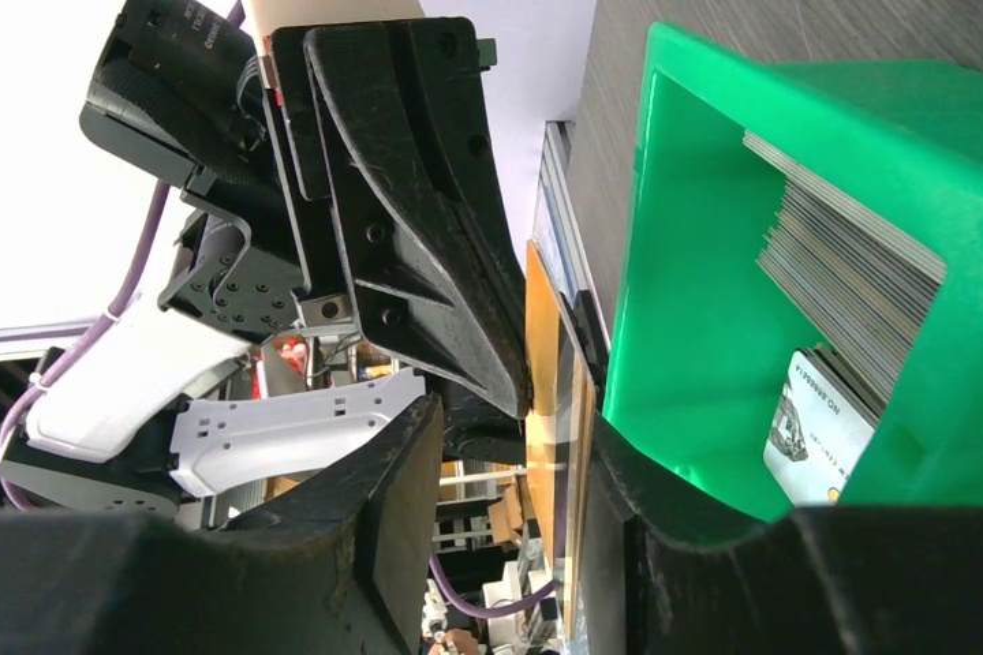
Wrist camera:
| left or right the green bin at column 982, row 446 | right |
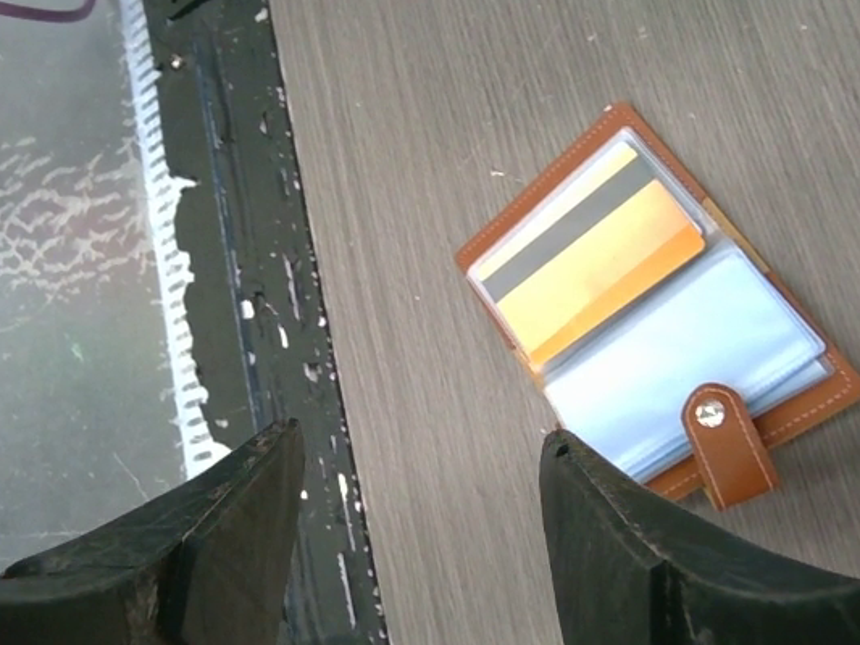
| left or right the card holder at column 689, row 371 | right |
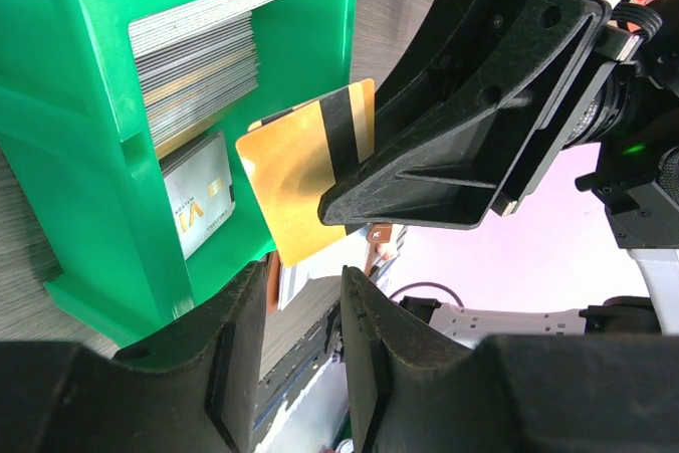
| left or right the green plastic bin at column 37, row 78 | left |
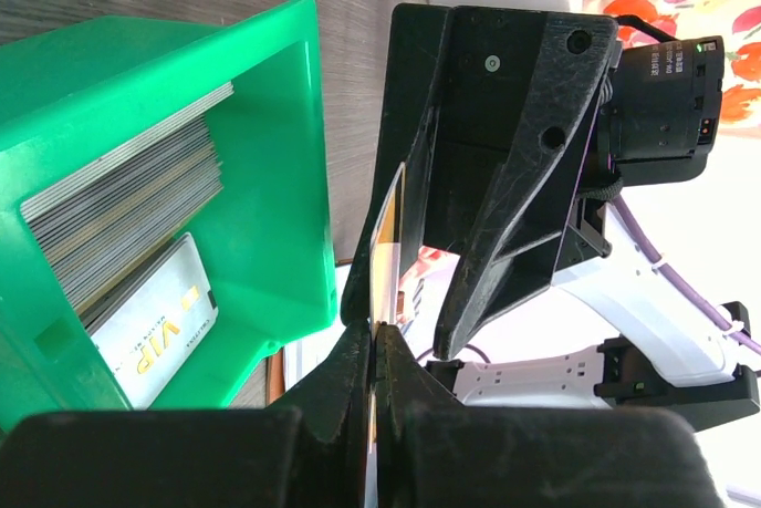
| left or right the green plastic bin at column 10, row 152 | left |
